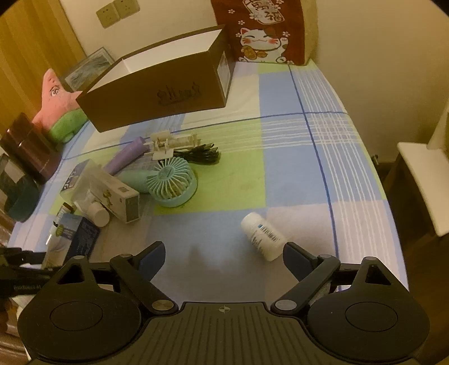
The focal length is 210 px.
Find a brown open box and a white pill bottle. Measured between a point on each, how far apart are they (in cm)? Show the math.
Brown open box: at (157, 92), depth ≈ 35.6 cm
White pill bottle: at (262, 235), depth ≈ 19.2 cm
Offset in the image plane ≈ 28.5 cm
Depth offset = 35.6 − 19.2 = 16.4 cm
Distance = √(offset in the image plane² + depth offset²) = √(28.5² + 16.4²) = 32.9 cm
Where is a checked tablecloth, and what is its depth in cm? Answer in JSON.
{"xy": [294, 174], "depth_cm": 25.5}
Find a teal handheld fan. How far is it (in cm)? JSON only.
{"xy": [171, 182], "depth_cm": 25.3}
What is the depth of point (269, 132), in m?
0.31
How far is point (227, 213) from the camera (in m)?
0.25
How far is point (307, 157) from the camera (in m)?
0.27
